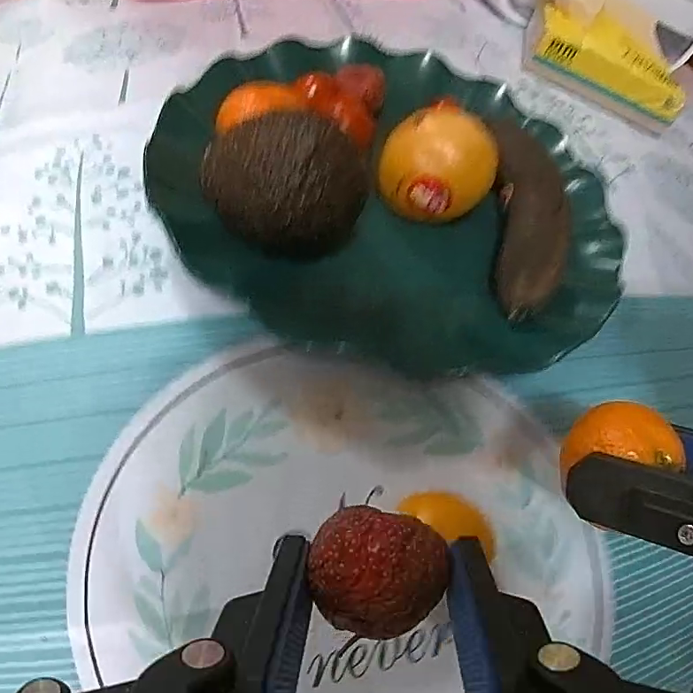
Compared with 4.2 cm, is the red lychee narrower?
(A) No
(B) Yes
(B) Yes
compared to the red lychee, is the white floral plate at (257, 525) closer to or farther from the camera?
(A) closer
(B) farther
(B) farther
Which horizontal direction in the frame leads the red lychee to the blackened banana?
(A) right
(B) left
(A) right
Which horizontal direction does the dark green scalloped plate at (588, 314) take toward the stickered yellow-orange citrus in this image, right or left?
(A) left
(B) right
(A) left
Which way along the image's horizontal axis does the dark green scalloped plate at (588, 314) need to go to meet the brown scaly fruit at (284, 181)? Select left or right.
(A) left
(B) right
(A) left
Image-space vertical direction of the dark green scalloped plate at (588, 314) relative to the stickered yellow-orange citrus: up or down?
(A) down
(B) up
(A) down
